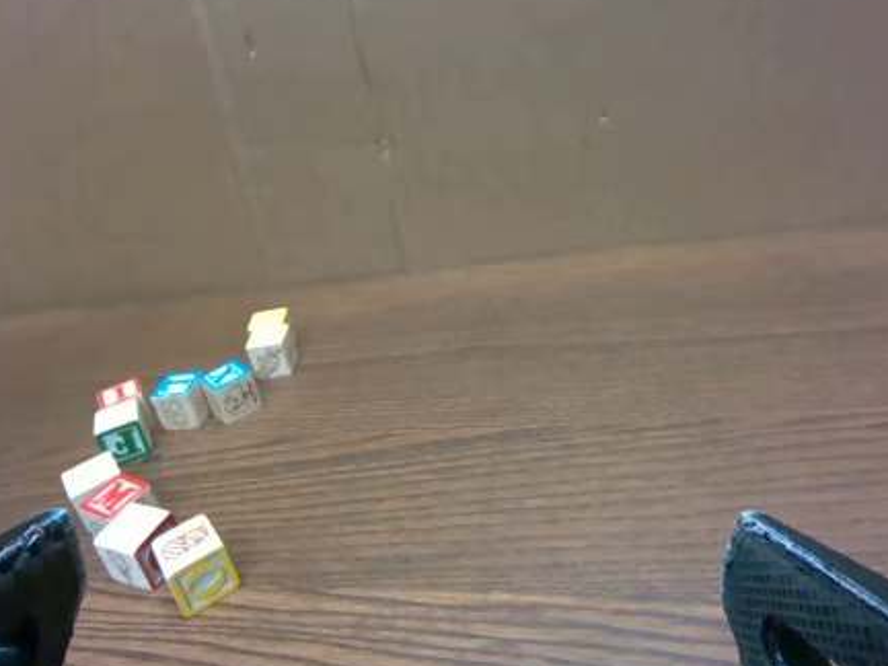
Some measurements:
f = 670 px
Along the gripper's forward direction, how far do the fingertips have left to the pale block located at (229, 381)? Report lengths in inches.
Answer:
Approximately 13 inches.
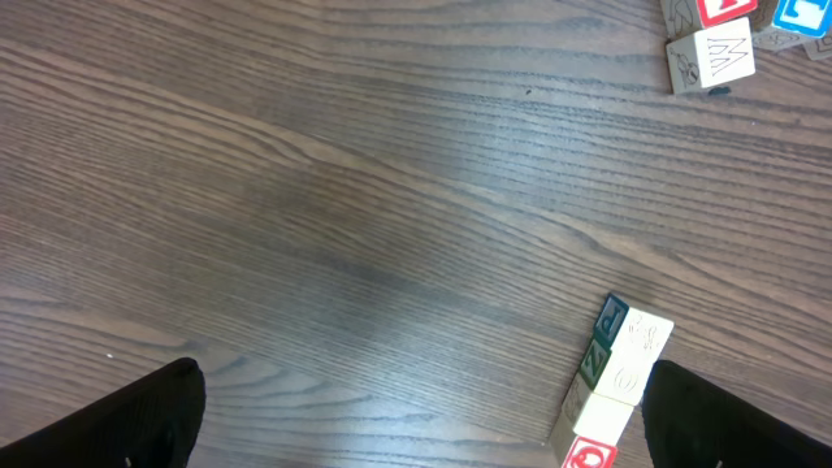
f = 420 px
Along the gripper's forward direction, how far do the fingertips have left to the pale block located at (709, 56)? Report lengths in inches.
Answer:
Approximately 7 inches.
